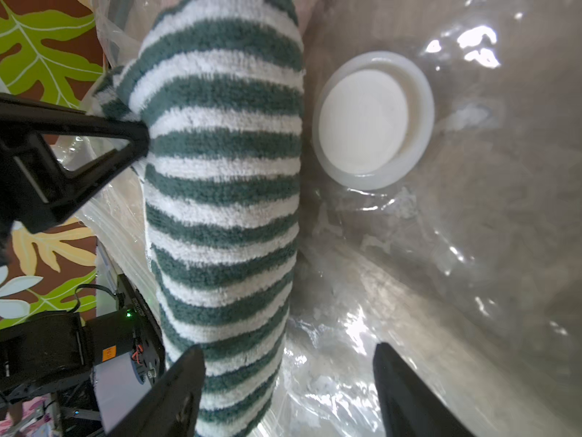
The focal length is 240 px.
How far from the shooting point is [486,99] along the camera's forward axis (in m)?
0.092

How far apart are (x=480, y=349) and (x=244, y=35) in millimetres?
144

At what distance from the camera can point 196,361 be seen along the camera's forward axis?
8.7 centimetres

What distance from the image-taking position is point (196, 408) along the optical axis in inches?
3.43

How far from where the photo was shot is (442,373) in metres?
0.110

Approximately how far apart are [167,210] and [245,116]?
5.1 centimetres

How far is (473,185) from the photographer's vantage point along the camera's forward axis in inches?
3.83

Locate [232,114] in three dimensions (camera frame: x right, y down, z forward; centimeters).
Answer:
(-2.2, -3.6, 9.0)

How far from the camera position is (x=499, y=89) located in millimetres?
90

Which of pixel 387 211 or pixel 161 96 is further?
pixel 387 211

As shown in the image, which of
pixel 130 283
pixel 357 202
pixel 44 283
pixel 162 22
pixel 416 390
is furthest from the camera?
pixel 44 283

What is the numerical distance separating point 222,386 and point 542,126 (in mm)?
154

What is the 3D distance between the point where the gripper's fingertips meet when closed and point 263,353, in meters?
0.028

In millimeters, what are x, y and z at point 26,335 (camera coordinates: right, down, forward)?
(-328, 135, 296)

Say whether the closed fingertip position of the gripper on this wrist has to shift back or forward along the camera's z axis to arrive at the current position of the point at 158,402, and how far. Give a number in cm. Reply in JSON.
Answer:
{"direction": "back", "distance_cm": 3.0}

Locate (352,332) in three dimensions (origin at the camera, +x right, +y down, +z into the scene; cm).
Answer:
(3.4, 6.0, 13.9)

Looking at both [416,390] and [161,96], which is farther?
[161,96]

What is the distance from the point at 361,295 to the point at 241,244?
73 mm

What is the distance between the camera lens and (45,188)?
13.7 cm

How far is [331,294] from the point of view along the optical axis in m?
0.146

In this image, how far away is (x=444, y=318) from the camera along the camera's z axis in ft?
0.354

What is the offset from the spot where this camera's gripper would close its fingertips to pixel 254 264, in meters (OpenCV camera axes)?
(-0.015, -0.032, 0.011)

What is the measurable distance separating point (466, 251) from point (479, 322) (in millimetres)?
27

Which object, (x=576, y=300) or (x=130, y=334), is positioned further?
(x=130, y=334)

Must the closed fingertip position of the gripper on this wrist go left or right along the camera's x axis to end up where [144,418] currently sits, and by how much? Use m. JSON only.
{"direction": "left", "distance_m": 0.036}

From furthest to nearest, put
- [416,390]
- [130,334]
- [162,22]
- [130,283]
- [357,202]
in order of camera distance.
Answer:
[130,283], [130,334], [357,202], [162,22], [416,390]

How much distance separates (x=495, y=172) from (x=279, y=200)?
0.083 metres
